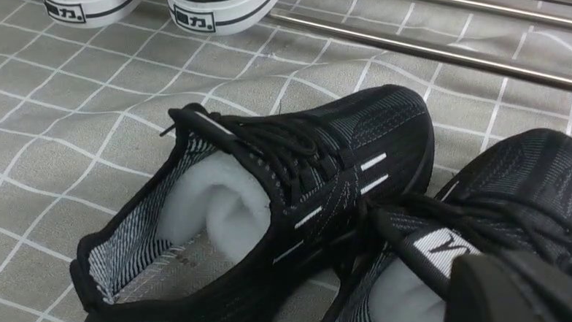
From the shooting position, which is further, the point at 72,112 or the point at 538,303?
the point at 72,112

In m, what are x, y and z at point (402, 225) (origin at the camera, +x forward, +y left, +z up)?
(0.264, -0.045, -0.025)

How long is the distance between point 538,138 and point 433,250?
147 mm

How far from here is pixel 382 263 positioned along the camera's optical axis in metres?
0.284

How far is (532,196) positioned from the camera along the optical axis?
321mm

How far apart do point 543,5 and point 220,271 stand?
1.065ft

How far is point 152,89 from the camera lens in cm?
50.8

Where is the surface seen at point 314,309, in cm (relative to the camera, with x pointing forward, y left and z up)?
(36.8, -1.5, -8.1)

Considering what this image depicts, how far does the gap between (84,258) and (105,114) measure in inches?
8.56

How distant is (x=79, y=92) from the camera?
50.8 centimetres

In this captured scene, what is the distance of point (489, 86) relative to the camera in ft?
1.574

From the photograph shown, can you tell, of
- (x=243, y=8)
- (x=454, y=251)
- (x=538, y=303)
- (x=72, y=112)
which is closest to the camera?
(x=538, y=303)

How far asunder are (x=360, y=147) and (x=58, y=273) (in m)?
0.194

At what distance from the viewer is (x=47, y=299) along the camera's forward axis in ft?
1.231

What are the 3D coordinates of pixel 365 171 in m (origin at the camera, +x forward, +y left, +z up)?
(0.343, -0.040, -0.006)

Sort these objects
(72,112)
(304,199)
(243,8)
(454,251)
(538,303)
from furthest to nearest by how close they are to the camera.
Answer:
(72,112)
(243,8)
(304,199)
(454,251)
(538,303)

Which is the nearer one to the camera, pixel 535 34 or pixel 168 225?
pixel 168 225

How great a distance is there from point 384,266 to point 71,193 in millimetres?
234

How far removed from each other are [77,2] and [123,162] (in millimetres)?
117

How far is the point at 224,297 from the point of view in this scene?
10.95 inches

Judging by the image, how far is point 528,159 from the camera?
13.86 inches

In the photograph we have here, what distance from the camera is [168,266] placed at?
0.385 m

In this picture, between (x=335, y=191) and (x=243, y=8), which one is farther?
(x=243, y=8)
